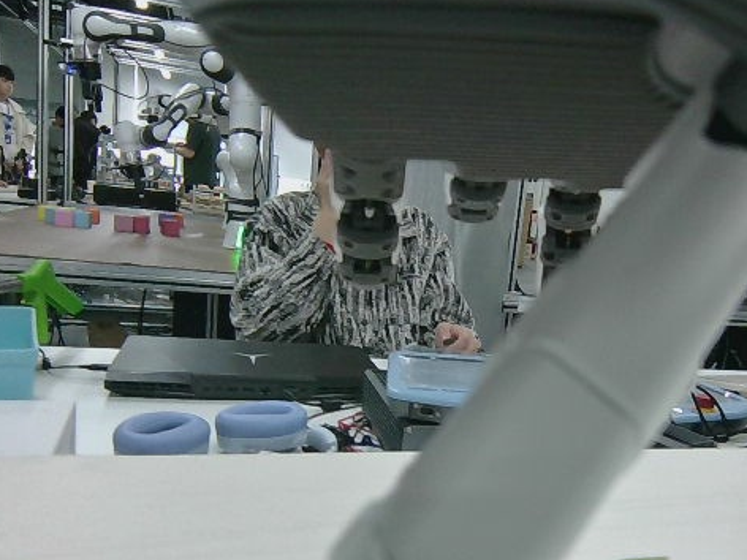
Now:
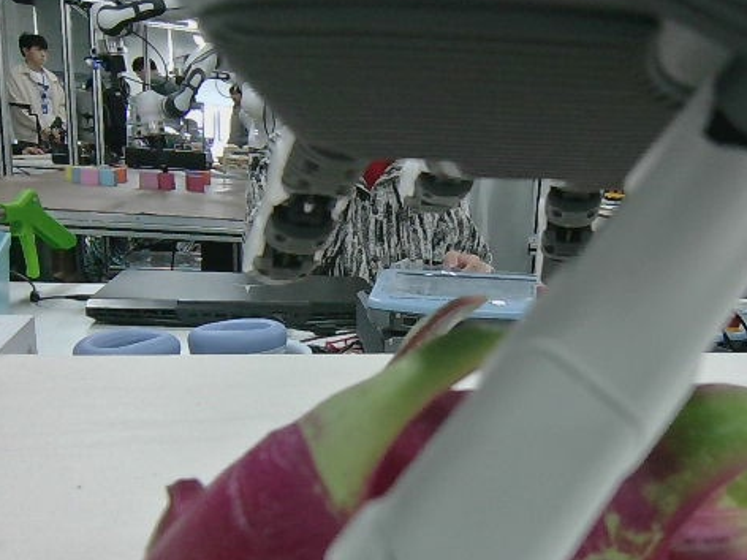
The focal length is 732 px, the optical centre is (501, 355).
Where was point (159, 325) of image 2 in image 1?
[174, 397]
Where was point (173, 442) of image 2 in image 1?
[262, 553]
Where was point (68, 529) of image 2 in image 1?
out of view
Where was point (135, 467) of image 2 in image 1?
out of view
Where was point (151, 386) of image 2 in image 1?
[223, 492]
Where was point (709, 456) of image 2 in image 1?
out of view
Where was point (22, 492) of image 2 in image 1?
out of view
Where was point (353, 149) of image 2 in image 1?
on the gripper
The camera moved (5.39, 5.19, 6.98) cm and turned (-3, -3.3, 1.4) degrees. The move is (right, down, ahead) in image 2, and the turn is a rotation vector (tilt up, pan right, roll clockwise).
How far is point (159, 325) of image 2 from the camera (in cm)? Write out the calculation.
In image 1: (174, 397)
Lens distortion: small
Corrected for the turn = (174, 397) rotated by (3, 3.3, -1.4) degrees = (225, 365)
Parallax in x = 225 - 159 = 66 px
Pixels from centre = 225 - 501 = -276 px
Depth = (focal length × move right - pixels from centre × move ahead) / parallax = (732 × 5.39 - (-276) × 6.98) / 66 = (3945.48 - (-1926.48)) / 66 = 5871.96 / 66 = 89.0 cm
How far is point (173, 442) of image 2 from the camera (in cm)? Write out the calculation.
In image 1: (262, 553)
Lens distortion: small
Corrected for the turn = (262, 553) rotated by (3, 3.3, -1.4) degrees = (315, 515)
Parallax in x = 315 - 173 = 142 px
Pixels from centre = 315 - 501 = -186 px
Depth = (focal length × move right - pixels from centre × move ahead) / parallax = (732 × 5.39 - (-186) × 6.98) / 142 = (3945.48 - (-1298.28)) / 142 = 5243.76 / 142 = 36.9 cm
